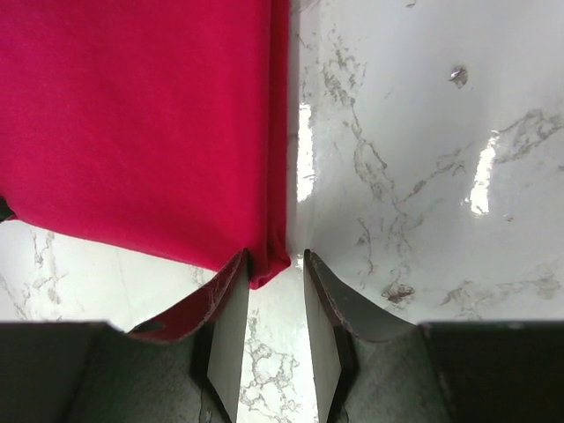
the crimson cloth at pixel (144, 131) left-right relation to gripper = left
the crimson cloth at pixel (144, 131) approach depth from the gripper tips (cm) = 5.1
